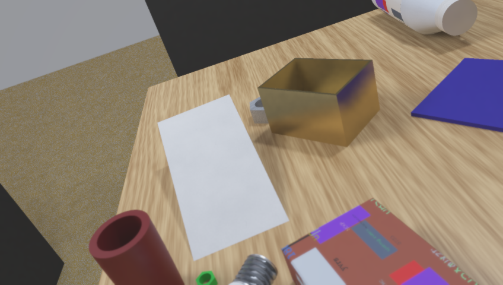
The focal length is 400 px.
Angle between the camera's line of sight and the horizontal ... 31°
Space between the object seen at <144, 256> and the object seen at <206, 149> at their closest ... 1.3 centimeters
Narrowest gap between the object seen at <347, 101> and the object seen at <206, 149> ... 2.1 centimeters
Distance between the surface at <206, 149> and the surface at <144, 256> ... 11.1 centimeters
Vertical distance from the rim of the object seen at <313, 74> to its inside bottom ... 4.0 centimeters
